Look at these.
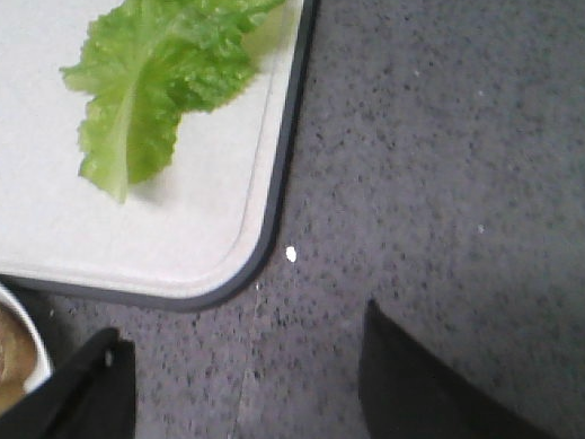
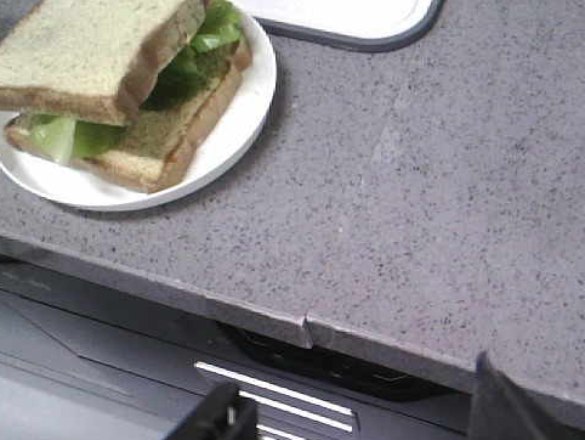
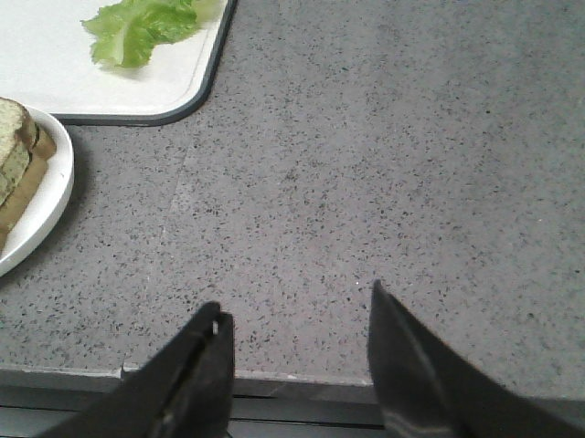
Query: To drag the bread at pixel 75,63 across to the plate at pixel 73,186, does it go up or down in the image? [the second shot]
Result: Down.
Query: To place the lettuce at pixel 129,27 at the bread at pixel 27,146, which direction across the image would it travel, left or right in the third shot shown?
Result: Left.
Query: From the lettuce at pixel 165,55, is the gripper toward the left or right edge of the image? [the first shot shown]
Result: Right.
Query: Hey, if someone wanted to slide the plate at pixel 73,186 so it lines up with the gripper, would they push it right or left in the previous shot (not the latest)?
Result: Right.
